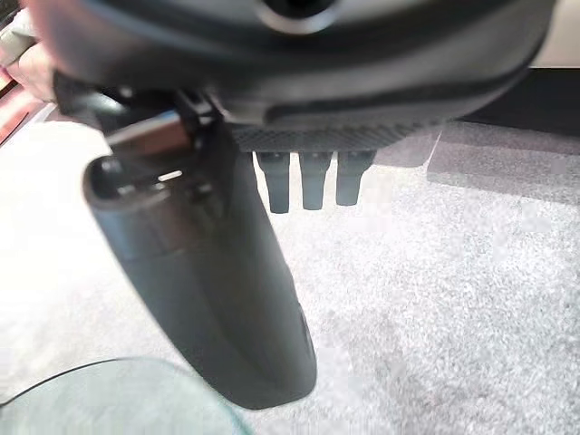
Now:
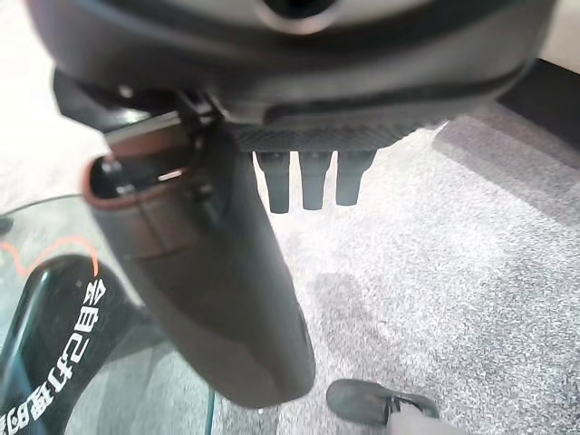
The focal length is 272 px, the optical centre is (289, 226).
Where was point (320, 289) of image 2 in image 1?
[384, 382]
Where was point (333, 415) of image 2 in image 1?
out of view
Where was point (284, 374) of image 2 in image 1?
on the gripper
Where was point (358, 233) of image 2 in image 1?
[397, 293]
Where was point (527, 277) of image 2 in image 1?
out of view
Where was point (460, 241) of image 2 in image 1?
[516, 265]
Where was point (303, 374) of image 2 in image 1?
on the gripper
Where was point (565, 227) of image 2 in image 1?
out of view
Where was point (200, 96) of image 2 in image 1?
on the gripper
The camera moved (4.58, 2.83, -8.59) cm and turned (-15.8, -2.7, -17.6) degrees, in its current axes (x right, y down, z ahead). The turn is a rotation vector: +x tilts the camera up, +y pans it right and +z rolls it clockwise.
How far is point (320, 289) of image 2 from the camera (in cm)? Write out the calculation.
Match in image 1: (384, 382)
Lens distortion: small
Corrected for the turn = (384, 382) rotated by (15.8, 2.7, 17.6) degrees = (350, 316)
Parallax in x = 350 - 320 = 30 px
Pixels from centre = 350 - 289 = 61 px
Depth = (focal length * move right - pixels from centre * move ahead) / parallax = (272 * 4.58 - 61 * (-8.59)) / 30 = (1245.76 - (-523.99)) / 30 = 1769.75 / 30 = 59.0 cm
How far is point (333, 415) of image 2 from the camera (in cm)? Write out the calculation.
Match in image 1: out of view, so can't triangulate
Depth by eye: about 49.1 cm
